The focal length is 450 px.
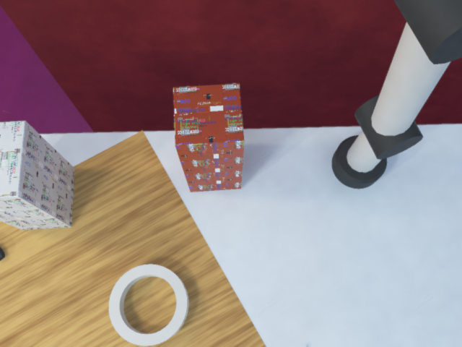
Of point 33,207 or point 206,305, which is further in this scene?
point 206,305

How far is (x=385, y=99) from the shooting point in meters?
0.442

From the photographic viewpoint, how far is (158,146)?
2.268 feet

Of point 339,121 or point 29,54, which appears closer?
point 339,121

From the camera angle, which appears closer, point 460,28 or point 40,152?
point 460,28

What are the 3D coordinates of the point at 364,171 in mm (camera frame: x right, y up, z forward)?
(191, 3, 638)

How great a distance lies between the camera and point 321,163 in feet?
2.238

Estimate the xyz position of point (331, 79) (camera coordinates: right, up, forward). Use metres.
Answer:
(0.238, 0.221, 1.060)

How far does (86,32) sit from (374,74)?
2.099 feet

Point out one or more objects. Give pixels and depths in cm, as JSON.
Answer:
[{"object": "box", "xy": [33, 180], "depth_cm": 53.1}]

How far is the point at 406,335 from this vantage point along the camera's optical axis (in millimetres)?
605

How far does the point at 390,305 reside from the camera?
618mm

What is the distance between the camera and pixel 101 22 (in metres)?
0.837

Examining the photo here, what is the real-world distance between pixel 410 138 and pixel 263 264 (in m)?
0.265

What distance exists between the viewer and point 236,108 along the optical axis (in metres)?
0.503

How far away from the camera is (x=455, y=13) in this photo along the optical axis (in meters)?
0.278

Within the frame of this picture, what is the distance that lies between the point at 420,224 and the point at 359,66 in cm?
47.4

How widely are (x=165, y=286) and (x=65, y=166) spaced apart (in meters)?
0.222
